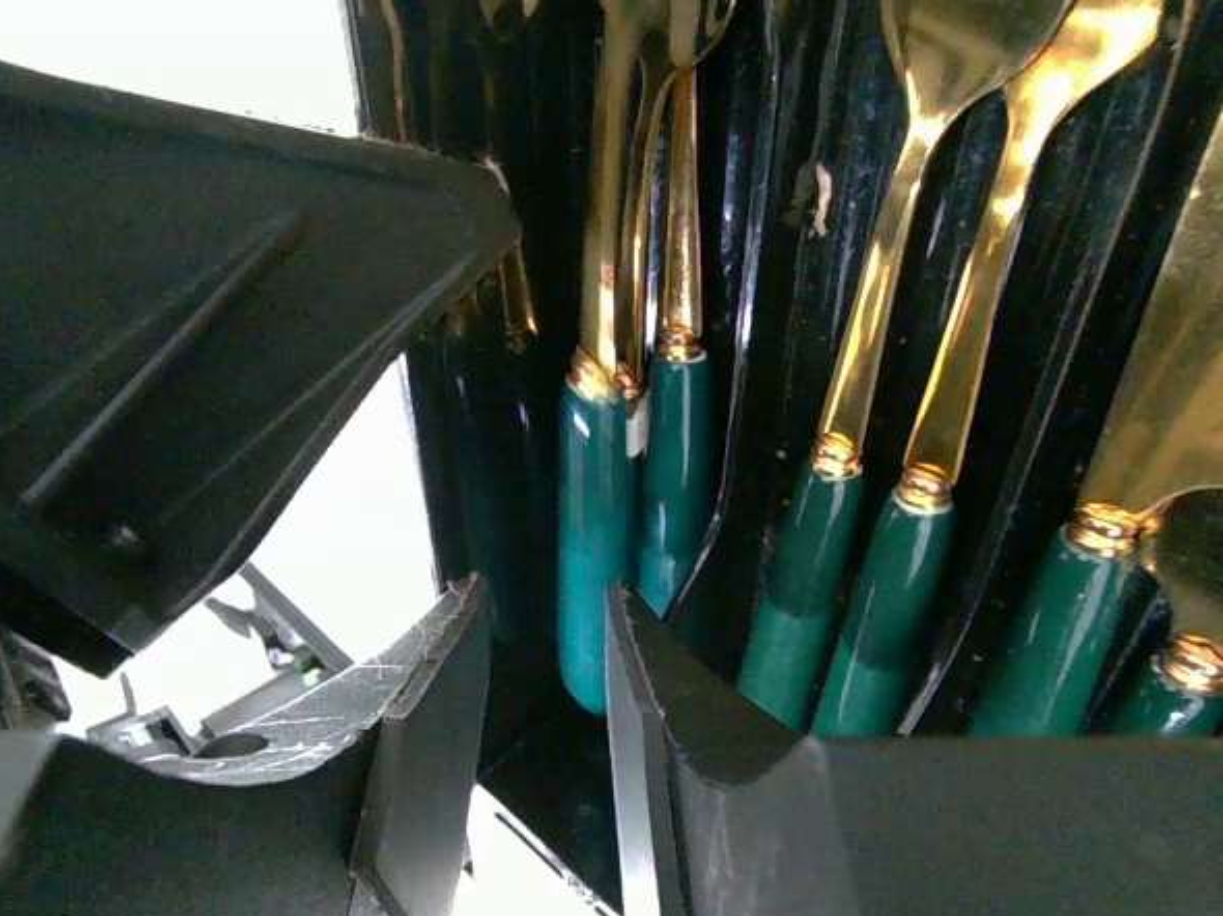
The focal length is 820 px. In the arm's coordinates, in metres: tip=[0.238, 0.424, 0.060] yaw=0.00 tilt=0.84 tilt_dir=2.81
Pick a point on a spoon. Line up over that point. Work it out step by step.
Spoon: pixel (664, 36)
Where the gripper would land: (595, 565)
Offset right in the picture ≈ -0.001 m
Offset up in the picture ≈ 0.089 m
Picture right, in the arm's axes = (cos(yaw), sin(yaw)) = (cos(0.00), sin(0.00)) = (1.000, 0.000)
Picture up, in the arm's axes = (-sin(yaw), cos(yaw)) = (0.000, 1.000)
Move = offset right · picture right + offset up · picture up = -0.001 · (1.000, 0.000) + 0.089 · (0.000, 1.000) = (-0.001, 0.089) m
Goal = tip + move = (0.238, 0.424) + (-0.001, 0.089) = (0.237, 0.513) m
Length of the move = √((-0.001)² + 0.089²) = 0.089 m
Lined up already (within 0.02 m)? 0.089 ≥ 0.02, so no
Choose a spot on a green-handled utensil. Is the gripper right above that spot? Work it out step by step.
Green-handled utensil: pixel (1101, 36)
Where the gripper would land: (595, 565)
Offset right in the picture ≈ 0.051 m
Offset up in the picture ≈ 0.092 m
Picture right, in the arm's axes = (cos(yaw), sin(yaw)) = (cos(0.00), sin(0.00)) = (1.000, 0.000)
Picture up, in the arm's axes = (-sin(yaw), cos(yaw)) = (0.000, 1.000)
Move = offset right · picture right + offset up · picture up = 0.051 · (1.000, 0.000) + 0.092 · (0.000, 1.000) = (0.051, 0.092) m
Goal = tip + move = (0.238, 0.424) + (0.051, 0.092) = (0.289, 0.516) m
Length of the move = √(0.051² + 0.092²) = 0.105 m
Lined up (within 0.02 m)? 0.105 ≥ 0.02, so no
